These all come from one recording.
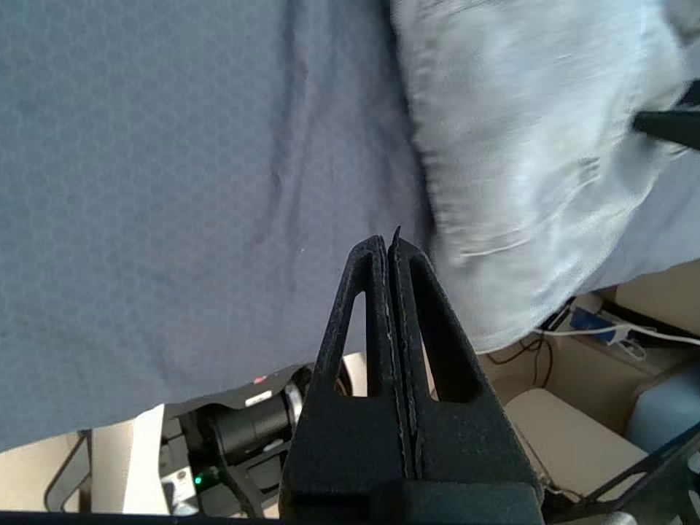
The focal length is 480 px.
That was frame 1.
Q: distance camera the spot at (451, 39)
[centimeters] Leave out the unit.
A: 24.9
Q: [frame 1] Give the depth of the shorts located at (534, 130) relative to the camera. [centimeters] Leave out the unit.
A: 27.1
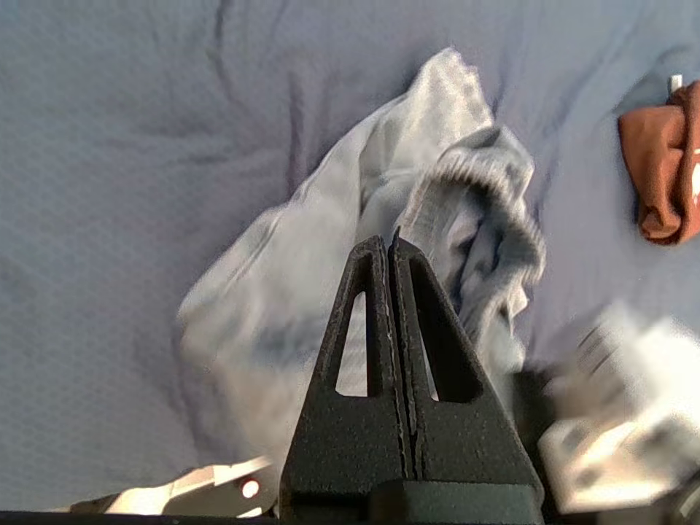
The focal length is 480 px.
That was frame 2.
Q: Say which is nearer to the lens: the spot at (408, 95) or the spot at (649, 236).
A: spot at (408, 95)
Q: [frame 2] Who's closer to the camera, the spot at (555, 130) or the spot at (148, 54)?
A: spot at (148, 54)
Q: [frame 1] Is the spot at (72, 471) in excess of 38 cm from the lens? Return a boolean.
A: true
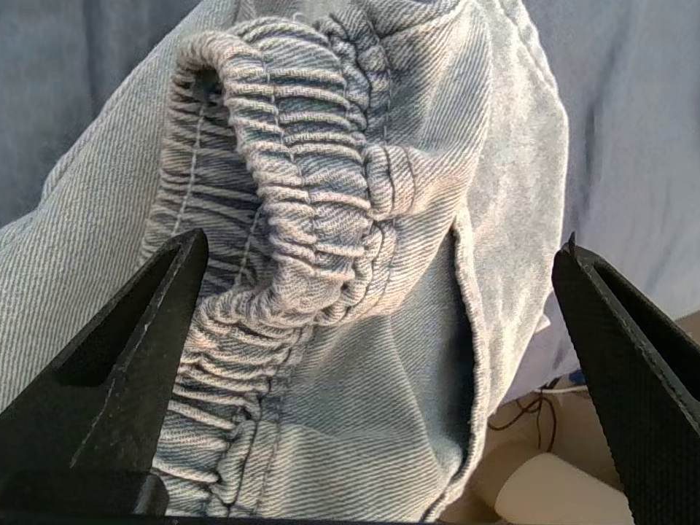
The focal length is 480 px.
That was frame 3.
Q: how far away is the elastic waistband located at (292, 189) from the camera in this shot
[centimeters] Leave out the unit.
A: 11.0
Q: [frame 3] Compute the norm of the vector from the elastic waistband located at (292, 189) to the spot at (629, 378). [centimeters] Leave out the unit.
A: 7.9
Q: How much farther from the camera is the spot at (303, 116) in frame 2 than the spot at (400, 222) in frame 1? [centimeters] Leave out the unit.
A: 6.1
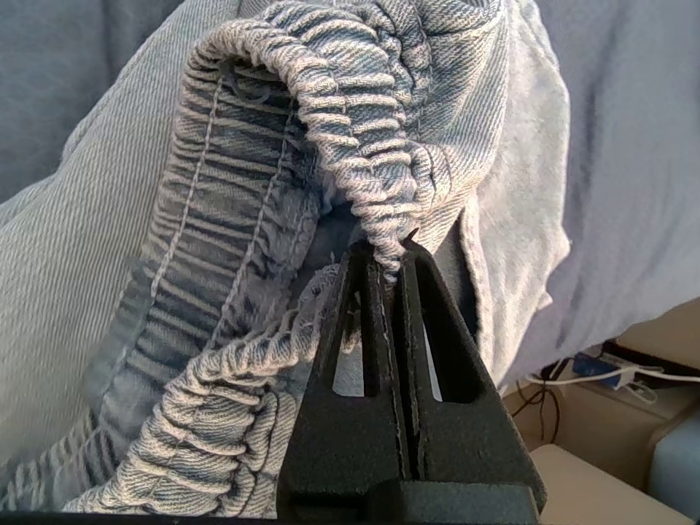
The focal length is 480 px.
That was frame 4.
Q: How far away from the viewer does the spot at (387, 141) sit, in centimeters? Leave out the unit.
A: 12.7
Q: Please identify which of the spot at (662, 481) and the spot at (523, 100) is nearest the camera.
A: spot at (523, 100)
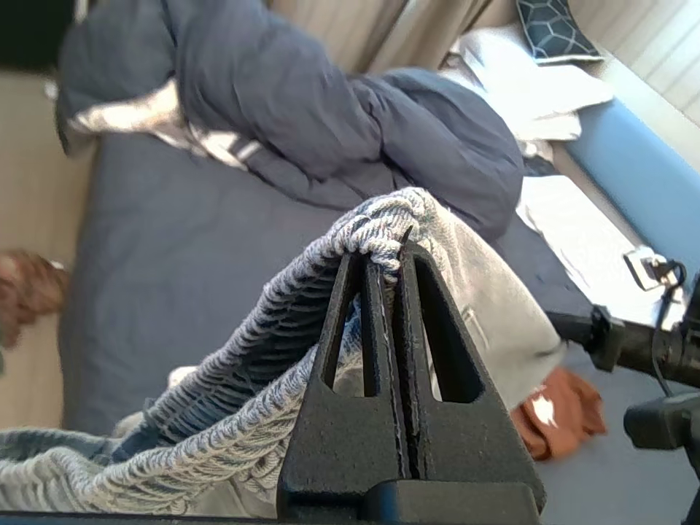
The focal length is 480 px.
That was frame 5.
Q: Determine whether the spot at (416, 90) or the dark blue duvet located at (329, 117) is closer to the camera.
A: dark blue duvet located at (329, 117)
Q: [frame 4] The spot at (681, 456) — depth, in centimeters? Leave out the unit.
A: 118.4
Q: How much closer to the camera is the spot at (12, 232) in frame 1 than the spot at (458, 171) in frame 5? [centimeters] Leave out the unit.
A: 97.4
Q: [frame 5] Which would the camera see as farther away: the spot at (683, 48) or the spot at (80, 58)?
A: spot at (683, 48)
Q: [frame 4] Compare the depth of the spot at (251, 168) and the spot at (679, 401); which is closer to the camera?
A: spot at (251, 168)
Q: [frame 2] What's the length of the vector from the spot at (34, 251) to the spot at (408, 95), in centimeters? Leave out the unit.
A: 29.7
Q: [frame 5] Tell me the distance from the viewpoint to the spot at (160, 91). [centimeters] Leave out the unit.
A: 109.8
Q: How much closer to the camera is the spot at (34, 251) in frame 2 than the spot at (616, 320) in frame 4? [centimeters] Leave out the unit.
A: 18.8
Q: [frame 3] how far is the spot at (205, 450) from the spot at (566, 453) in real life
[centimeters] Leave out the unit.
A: 155.9
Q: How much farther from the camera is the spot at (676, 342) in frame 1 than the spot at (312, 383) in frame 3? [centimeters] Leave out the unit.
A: 128.6
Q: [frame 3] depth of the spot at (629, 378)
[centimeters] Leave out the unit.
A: 8.8
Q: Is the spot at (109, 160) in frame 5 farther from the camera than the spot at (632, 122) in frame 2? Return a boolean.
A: true
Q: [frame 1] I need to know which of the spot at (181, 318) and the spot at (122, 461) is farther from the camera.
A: spot at (122, 461)
